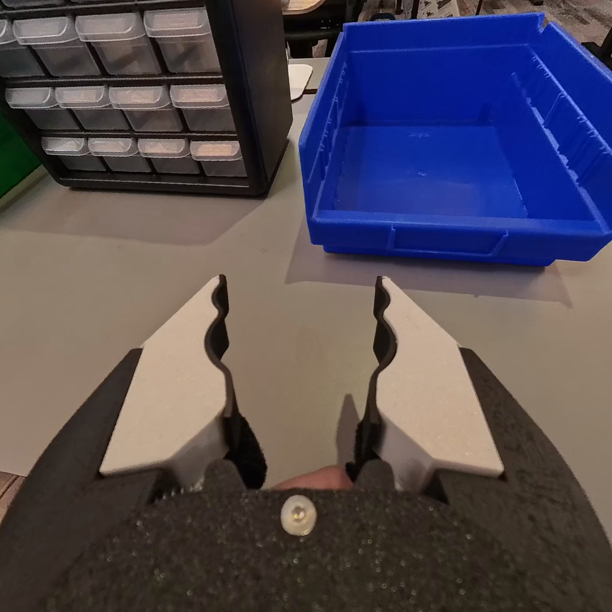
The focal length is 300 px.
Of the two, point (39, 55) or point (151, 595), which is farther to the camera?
point (39, 55)

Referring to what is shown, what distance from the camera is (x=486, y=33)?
1.102 feet

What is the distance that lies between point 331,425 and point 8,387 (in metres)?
0.239

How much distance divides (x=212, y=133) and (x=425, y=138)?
0.263m

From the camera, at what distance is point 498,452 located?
63 millimetres

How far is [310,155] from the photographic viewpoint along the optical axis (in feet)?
0.701

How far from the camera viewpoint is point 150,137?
1.015 feet

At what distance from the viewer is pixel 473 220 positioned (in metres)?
0.214

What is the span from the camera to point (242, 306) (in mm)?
250

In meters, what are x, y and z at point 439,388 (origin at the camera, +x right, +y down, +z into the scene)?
(0.034, 0.021, 0.077)

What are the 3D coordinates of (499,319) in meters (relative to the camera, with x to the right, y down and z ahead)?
(0.143, 0.010, 0.225)

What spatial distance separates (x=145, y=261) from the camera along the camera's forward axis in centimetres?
29.0

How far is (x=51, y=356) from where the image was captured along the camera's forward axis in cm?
23.4

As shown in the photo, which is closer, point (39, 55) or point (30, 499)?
point (30, 499)

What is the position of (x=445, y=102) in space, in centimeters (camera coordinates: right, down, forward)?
(17.7, -26.0, 38.8)

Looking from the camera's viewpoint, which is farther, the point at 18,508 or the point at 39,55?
the point at 39,55

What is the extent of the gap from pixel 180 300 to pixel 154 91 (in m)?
0.186

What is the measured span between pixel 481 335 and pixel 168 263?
273 millimetres

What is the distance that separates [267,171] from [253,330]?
18.2 cm

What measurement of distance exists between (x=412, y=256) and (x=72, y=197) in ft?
1.319

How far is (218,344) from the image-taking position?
0.103 m
